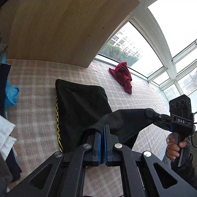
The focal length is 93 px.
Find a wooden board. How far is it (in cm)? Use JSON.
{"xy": [62, 30], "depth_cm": 22.6}
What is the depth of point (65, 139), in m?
0.23
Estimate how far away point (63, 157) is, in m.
0.06
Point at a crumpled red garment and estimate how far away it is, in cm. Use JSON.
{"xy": [122, 75], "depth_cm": 58.9}
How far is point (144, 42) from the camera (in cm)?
55.3
